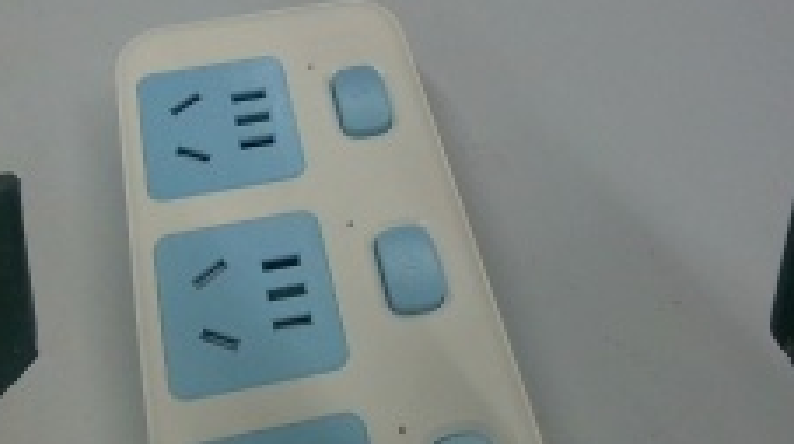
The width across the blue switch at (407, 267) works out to 1.1 cm.
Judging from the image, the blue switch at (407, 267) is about 1.8 cm long.
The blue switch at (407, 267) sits 15.1 cm from the camera.
